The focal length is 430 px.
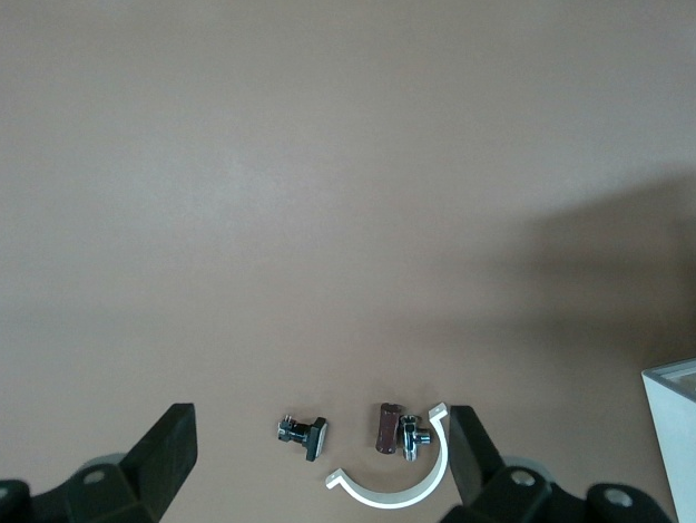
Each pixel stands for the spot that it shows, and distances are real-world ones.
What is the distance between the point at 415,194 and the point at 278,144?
195mm

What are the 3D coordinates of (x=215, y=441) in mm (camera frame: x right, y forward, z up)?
(-192, 621, -260)

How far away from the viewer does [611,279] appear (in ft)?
1.870

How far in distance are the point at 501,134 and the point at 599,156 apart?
0.130m

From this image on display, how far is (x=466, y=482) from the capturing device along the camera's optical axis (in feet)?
0.409

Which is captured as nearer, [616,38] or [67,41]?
[616,38]

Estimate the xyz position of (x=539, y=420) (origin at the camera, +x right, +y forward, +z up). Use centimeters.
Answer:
(26.5, 59.1, -22.1)

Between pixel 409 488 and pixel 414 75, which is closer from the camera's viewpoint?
pixel 414 75

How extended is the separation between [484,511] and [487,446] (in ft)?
0.099

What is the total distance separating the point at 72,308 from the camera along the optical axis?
61.8 cm

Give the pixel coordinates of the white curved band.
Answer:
[398,500]

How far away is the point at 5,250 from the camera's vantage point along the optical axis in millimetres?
616

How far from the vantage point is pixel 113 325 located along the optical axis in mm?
616

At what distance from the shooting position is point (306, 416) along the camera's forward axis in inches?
24.03

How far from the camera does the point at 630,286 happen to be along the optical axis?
56.9 cm

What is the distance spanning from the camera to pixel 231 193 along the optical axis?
1.938 feet

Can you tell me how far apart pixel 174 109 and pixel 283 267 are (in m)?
0.259
